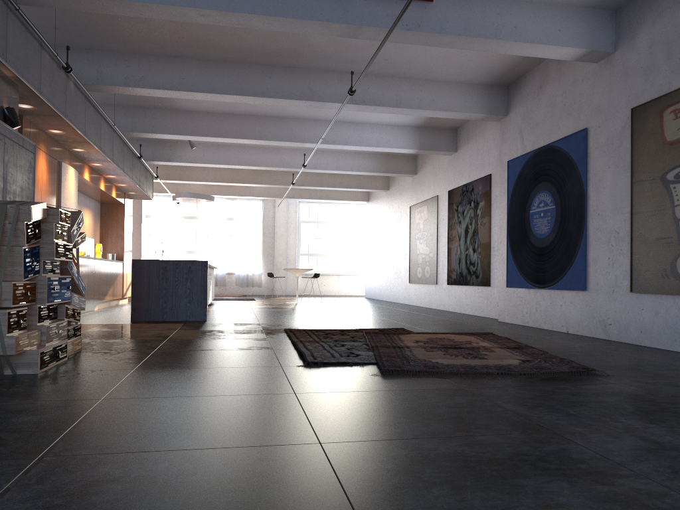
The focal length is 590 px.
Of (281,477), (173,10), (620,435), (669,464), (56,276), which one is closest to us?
(281,477)

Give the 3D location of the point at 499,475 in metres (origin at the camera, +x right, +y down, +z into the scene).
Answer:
(0.49, 0.75, 2.13)

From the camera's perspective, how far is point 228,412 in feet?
10.1

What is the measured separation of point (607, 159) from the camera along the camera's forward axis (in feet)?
23.6

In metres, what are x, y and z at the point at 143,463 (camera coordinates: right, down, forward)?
(-0.84, 0.74, 2.23)

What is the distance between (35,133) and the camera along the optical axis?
26.0 feet

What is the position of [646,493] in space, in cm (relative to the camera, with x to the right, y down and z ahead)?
(94, 76, 197)

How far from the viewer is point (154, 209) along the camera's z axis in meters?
22.4

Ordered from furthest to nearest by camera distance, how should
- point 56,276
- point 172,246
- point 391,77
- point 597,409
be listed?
point 172,246
point 391,77
point 56,276
point 597,409

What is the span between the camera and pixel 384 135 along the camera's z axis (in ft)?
40.8

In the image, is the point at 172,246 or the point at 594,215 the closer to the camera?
the point at 594,215

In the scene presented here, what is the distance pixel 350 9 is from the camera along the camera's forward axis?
6397 mm

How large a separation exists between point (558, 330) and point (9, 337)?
6664mm

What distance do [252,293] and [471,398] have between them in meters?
20.1

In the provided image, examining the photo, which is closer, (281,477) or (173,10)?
(281,477)

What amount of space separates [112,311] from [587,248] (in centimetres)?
870

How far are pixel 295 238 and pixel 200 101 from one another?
12.5 m

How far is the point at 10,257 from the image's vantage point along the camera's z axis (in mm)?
4217

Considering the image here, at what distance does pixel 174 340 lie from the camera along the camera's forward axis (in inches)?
252

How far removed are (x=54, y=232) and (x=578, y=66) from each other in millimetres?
6639

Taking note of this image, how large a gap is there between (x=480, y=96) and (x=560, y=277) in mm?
3507

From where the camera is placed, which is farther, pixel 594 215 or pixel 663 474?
pixel 594 215

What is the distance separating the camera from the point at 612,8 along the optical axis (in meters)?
7.02
